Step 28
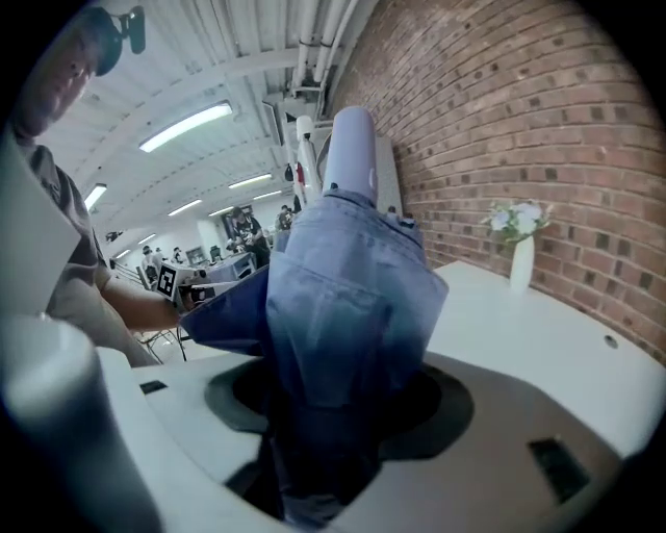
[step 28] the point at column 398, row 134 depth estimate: 0.80 metres
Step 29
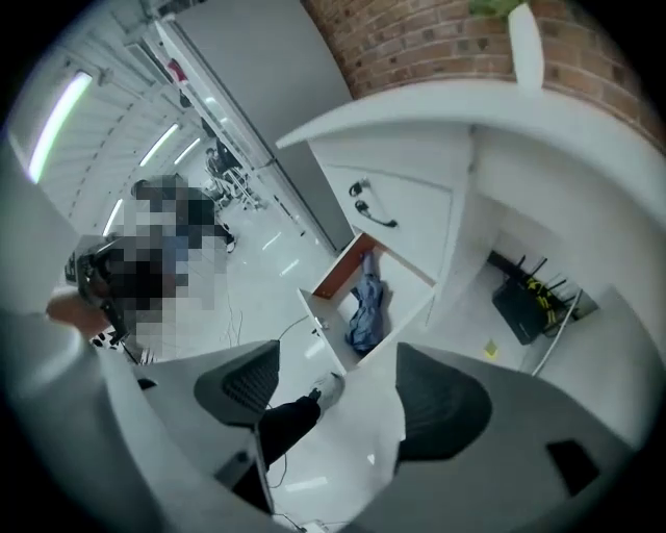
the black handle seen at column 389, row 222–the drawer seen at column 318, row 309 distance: 0.35 metres
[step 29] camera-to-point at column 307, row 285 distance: 1.07 metres
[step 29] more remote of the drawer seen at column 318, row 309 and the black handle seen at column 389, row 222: The drawer
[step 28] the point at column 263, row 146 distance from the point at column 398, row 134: 3.11 metres
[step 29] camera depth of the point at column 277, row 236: 1.63 metres
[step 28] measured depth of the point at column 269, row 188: 3.78 metres
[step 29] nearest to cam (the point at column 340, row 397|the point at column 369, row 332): The point at column 369, row 332
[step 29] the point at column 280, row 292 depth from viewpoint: 1.16 metres
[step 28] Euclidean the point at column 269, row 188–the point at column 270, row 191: 0.06 metres
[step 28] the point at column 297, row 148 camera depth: 1.14 metres
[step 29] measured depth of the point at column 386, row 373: 0.52 metres
